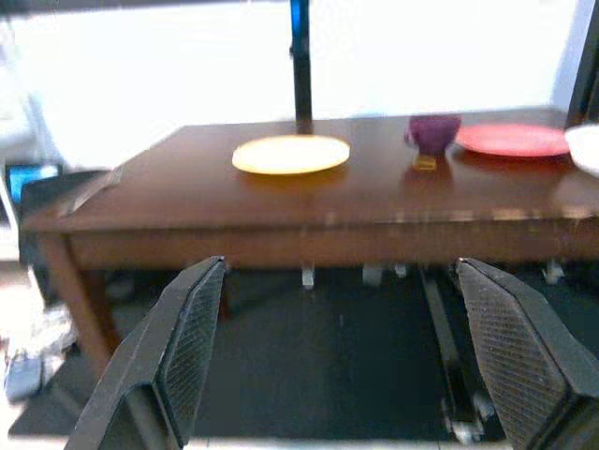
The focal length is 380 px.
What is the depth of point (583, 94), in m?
1.150
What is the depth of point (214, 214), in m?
0.492
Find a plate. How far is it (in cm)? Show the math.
Position in the image: (258, 161)
Opposite edges: (233, 155), (348, 155)
Size in the image = 348 - 233 = 115 px
True size ~ 20.5 cm
Distance = focal length * true size / size in the image = 380 * 20.5 / 115 = 67.7 cm
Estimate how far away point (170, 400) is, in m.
0.069
